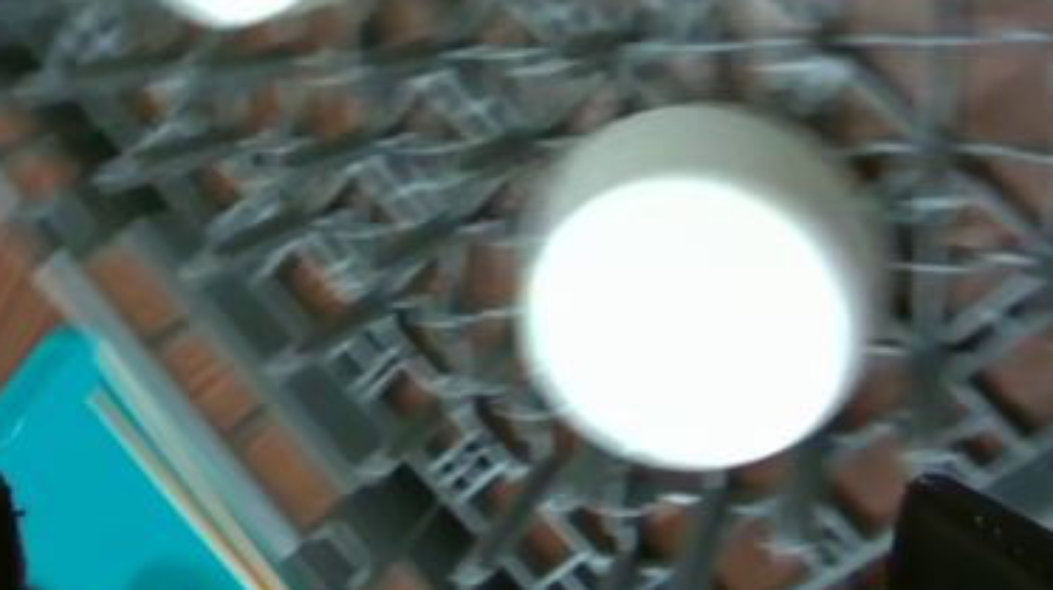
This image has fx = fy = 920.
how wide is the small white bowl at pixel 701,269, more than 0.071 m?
Yes.

